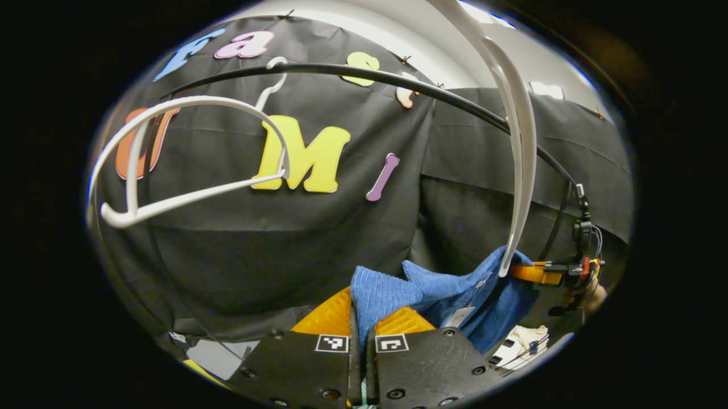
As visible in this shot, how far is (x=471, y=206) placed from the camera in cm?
79.8

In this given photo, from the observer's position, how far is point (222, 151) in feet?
1.265

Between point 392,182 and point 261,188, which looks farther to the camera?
point 392,182

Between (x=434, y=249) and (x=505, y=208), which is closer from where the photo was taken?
(x=505, y=208)

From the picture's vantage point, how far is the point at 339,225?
2.478ft

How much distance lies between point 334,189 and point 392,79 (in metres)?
0.552

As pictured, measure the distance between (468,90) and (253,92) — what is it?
1034 millimetres

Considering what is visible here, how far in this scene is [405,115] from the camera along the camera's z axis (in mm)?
771

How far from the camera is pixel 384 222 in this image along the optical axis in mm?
920

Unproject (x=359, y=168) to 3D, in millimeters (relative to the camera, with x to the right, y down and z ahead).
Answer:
(-10, -183, 721)

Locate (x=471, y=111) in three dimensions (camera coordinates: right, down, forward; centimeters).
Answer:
(12.2, -12.3, 14.7)

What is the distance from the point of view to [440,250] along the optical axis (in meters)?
0.955

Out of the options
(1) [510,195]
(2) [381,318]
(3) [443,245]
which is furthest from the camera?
(3) [443,245]

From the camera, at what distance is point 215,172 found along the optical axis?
0.391m

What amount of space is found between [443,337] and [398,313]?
0.041 meters

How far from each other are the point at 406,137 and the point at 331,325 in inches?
34.66

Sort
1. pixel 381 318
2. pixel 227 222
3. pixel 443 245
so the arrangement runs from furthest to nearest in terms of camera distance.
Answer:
pixel 443 245 > pixel 227 222 > pixel 381 318

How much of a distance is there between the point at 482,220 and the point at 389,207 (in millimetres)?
479

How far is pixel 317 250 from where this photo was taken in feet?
2.396

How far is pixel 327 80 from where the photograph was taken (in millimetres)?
501

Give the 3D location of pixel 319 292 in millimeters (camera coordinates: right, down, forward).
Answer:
(-228, 519, 867)

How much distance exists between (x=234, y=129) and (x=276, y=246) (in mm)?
470

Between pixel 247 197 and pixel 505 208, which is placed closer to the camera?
pixel 247 197
